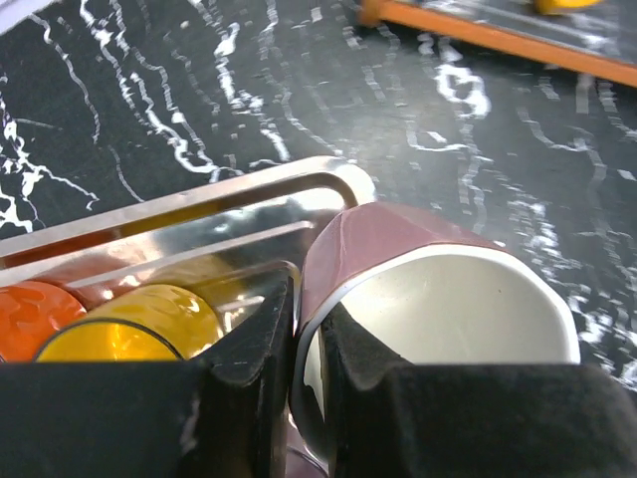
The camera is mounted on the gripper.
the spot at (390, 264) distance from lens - 10.1 centimetres
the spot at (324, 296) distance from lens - 10.7 centimetres
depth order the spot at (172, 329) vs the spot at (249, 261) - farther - the spot at (249, 261)
